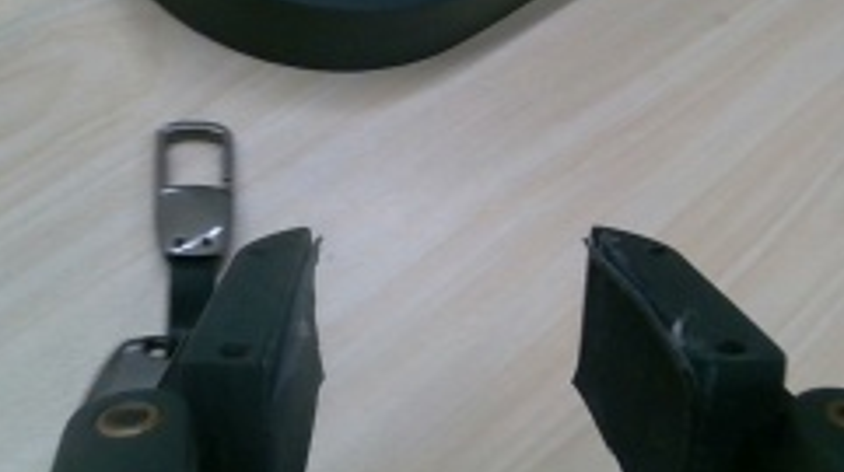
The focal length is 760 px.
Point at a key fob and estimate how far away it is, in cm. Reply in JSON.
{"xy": [190, 197], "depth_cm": 20.2}
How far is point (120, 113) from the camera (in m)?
0.214
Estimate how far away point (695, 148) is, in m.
0.249
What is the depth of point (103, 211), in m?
0.203
